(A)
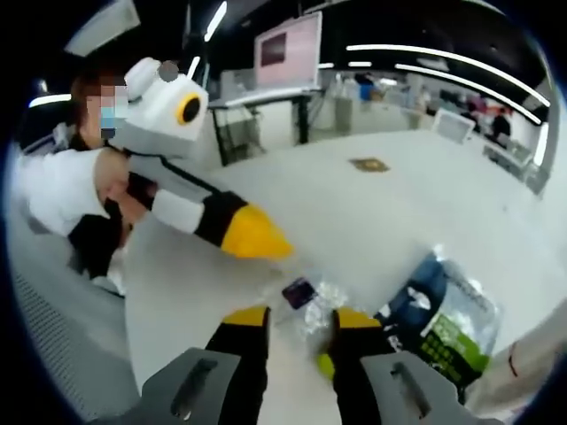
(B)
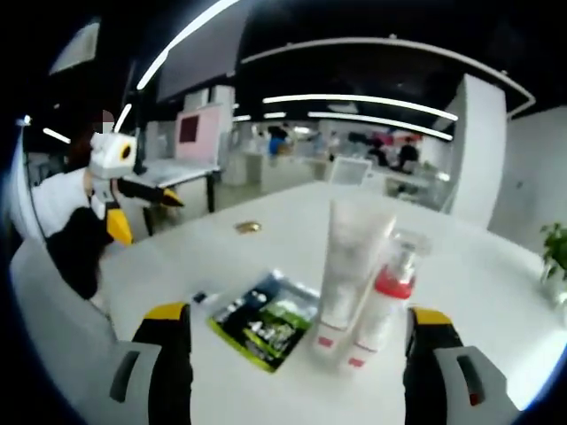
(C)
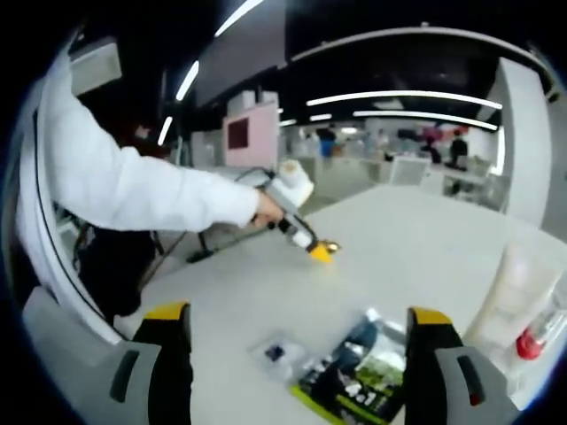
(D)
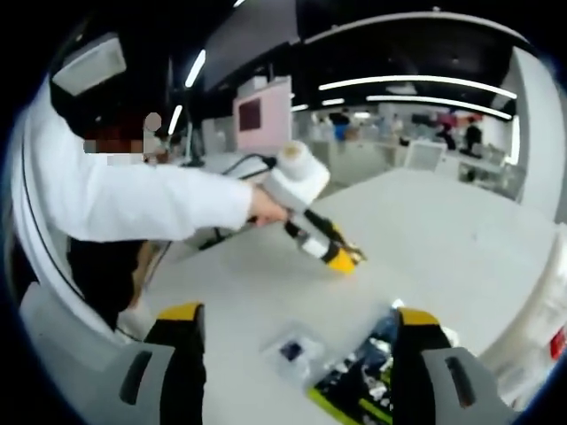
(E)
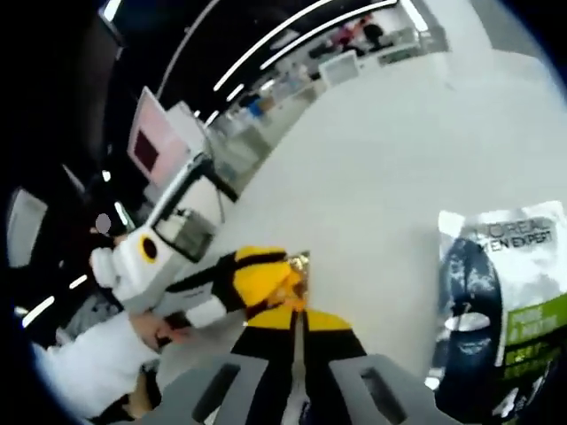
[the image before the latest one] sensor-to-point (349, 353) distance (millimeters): 161
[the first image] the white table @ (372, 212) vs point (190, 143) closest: point (190, 143)
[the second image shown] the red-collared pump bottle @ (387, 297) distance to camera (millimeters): 138
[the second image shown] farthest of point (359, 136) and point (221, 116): point (359, 136)
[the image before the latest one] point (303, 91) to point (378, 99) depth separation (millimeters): 649
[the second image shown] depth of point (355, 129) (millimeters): 3542
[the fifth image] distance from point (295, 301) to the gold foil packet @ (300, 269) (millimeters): 28
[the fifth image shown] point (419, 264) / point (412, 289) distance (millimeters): 17
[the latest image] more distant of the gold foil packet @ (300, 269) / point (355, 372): gold foil packet @ (300, 269)
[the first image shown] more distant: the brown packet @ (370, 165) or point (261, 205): brown packet @ (370, 165)
